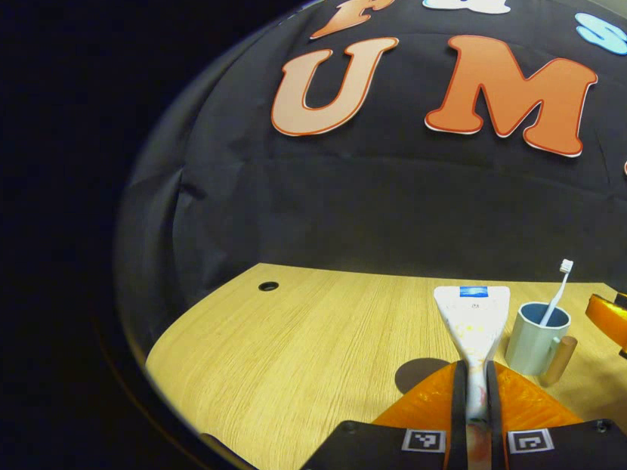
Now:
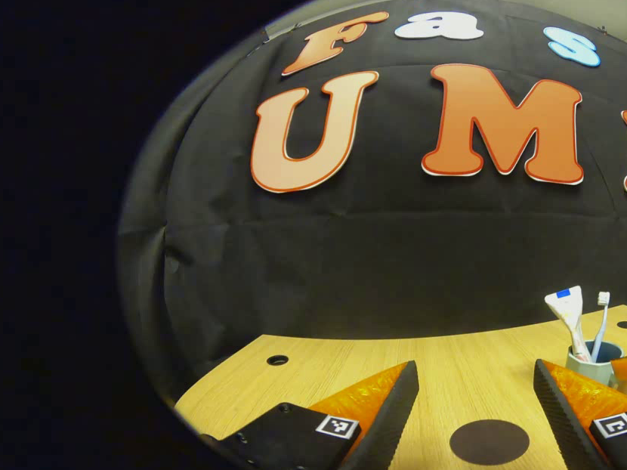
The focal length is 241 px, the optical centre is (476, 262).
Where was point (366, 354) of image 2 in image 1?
[348, 285]
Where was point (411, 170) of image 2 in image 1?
[415, 124]
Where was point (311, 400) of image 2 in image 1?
[289, 324]
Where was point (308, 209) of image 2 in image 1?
[318, 151]
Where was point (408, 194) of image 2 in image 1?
[408, 145]
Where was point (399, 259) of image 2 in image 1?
[392, 202]
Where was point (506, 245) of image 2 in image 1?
[493, 202]
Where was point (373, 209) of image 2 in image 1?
[375, 156]
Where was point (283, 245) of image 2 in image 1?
[291, 183]
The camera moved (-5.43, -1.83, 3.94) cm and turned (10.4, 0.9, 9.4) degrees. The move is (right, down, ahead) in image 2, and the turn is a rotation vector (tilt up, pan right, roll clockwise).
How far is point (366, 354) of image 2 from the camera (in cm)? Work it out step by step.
In image 1: (348, 285)
Lens distortion: too large to triangulate
Estimated depth ≈ 46.2 cm
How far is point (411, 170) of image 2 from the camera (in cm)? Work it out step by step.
In image 1: (415, 124)
Lens distortion: too large to triangulate
Estimated depth ≈ 42.2 cm
